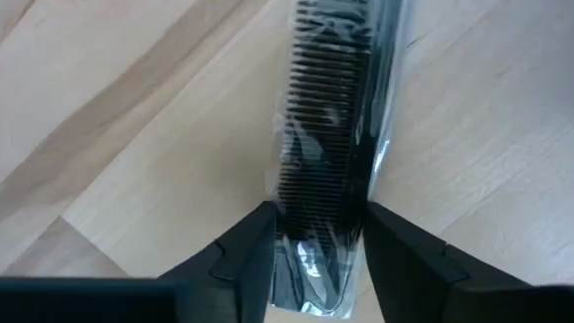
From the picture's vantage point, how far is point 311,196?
0.303ft

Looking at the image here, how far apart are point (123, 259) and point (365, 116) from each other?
87 mm

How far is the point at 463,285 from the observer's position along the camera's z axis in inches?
2.22

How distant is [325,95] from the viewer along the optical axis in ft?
0.28

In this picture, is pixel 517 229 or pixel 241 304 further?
pixel 517 229

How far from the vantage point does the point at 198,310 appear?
0.134 ft

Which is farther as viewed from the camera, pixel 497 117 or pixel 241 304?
pixel 497 117

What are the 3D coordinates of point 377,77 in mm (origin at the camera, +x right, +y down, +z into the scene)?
(24, -22, 84)

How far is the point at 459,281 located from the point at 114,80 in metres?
0.10

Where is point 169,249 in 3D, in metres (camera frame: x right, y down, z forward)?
(-0.037, 0.028, 0.103)

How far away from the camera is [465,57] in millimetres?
86

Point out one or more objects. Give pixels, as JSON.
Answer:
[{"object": "clear packet", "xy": [332, 147]}]

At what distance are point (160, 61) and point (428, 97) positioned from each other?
0.07 m

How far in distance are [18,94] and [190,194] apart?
0.05 m

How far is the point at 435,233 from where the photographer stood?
3.96 inches

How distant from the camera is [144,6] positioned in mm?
82

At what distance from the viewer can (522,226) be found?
10.0 centimetres
